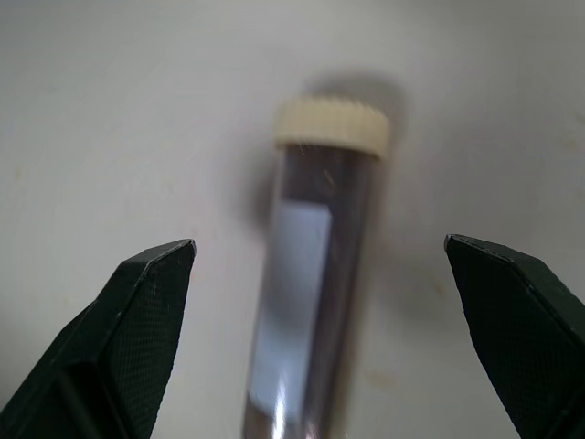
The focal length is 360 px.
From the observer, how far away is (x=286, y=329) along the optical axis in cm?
10.3

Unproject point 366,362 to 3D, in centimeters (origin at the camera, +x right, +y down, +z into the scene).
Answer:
(2.3, 4.2, 10.6)

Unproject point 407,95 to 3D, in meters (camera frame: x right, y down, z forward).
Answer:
(0.039, -0.040, 0.117)

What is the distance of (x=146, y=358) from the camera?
2.72 inches

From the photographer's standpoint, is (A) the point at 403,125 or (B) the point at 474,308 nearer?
(B) the point at 474,308

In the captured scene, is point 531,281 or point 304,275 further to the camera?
point 304,275

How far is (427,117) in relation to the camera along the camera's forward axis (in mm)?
114

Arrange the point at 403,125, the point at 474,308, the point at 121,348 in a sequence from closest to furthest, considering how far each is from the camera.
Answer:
the point at 121,348
the point at 474,308
the point at 403,125

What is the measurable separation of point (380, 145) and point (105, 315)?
0.08 meters

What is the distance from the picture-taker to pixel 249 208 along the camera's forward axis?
0.13 m

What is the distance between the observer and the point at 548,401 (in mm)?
62

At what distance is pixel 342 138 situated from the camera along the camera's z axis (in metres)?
0.10

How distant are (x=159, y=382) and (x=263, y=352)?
1.43 inches

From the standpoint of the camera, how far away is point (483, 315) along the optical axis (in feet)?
0.27

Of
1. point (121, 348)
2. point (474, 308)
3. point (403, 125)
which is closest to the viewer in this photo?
point (121, 348)

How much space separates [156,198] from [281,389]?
0.09 m

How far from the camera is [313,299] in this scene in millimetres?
101

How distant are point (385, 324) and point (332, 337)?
1.7 cm

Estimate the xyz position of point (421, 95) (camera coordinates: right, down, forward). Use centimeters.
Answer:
(4.3, -4.0, 11.5)

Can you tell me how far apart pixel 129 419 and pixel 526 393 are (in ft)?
0.24

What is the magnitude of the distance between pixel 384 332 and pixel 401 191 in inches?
1.71

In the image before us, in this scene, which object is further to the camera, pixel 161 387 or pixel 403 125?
pixel 403 125

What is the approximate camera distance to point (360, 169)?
0.330ft
